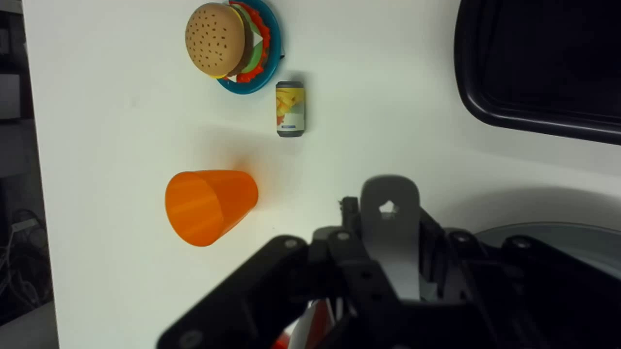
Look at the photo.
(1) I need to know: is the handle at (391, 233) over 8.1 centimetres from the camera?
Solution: Yes
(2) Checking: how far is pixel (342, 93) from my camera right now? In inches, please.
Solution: About 14.2 inches
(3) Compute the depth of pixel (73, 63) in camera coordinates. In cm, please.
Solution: About 54.9 centimetres
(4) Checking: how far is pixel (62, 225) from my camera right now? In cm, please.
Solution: About 66.8 centimetres
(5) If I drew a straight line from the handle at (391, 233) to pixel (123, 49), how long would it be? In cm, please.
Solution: About 49.2 centimetres
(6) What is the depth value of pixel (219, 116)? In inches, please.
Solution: About 17.3 inches
